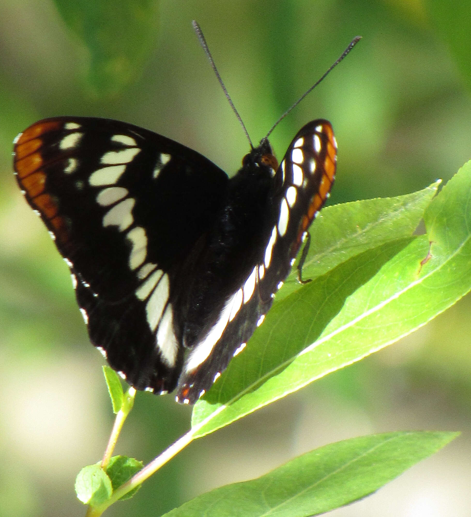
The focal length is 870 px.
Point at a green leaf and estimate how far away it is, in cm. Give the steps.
Position in the image: (358, 230)
Endpoints: (276, 297), (440, 182)
Span in pixels = √((440 - 276)² + (297 - 182)²) = 200 px
Physical span ≈ 1.6 cm
Distance = focal length · physical span / span in pixels = 870 · 1.6 / 200 = 7.0 cm
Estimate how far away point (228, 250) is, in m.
0.084
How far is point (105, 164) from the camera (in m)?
0.079
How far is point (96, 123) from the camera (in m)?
0.077
